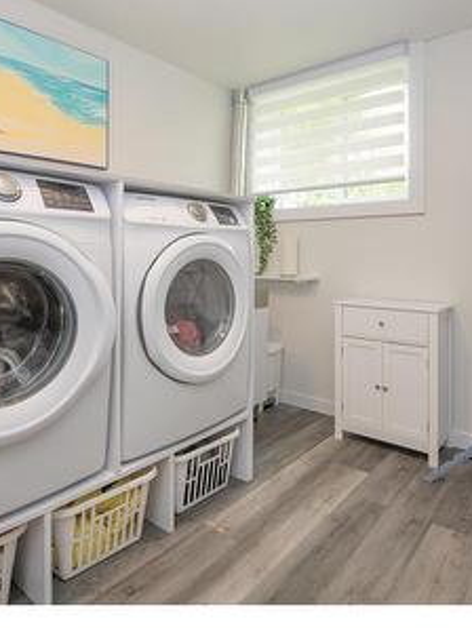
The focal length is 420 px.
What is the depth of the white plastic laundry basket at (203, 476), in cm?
159.9
